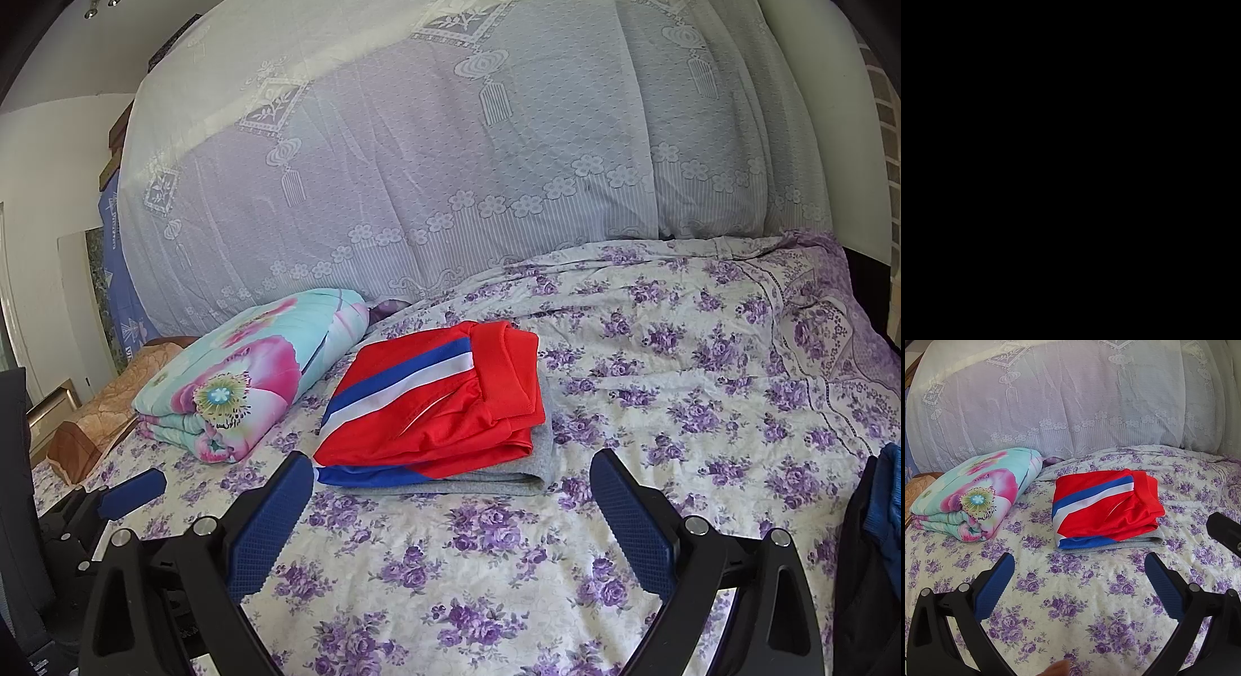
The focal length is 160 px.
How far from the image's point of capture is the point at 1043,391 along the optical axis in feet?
1.599

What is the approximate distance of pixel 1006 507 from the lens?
0.387 m

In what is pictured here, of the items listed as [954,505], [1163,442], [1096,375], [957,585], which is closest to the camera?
[957,585]

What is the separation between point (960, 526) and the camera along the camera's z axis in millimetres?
312

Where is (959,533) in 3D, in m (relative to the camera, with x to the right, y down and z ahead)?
(-0.277, 0.061, 0.310)

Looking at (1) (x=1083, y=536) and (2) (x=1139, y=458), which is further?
(2) (x=1139, y=458)

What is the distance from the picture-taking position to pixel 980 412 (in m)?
0.515

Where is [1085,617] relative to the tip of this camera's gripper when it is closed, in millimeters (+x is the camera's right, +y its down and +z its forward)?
(12, 126, 67)

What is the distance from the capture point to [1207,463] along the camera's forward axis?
462mm

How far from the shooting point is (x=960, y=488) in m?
0.350

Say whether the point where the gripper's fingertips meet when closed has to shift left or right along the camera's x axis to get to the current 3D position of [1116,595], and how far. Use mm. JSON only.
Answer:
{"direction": "right", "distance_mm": 64}

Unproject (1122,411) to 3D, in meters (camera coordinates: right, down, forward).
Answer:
(0.177, -0.354, 0.484)

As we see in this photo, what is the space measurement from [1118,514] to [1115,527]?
0.97 inches

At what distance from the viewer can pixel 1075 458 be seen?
2.000 feet

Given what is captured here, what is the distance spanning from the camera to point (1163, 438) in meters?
0.500

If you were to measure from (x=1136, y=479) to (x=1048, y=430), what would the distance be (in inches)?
16.65

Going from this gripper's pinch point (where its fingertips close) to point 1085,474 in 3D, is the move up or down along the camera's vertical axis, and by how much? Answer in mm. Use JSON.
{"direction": "up", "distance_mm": 117}

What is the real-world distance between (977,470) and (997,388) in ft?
1.227

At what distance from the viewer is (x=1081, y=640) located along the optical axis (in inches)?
6.47

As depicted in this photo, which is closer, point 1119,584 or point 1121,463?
point 1119,584

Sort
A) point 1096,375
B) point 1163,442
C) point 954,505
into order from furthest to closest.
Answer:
point 1163,442 > point 1096,375 > point 954,505

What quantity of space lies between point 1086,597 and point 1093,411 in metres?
0.586

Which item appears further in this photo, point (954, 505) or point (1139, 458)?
point (1139, 458)

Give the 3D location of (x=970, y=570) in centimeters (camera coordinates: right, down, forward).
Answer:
(-20.2, 12.2, 24.8)

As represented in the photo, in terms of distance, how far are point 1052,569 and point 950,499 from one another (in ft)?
0.976

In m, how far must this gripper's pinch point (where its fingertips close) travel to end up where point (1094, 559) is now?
0.180

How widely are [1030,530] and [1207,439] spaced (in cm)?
77.1
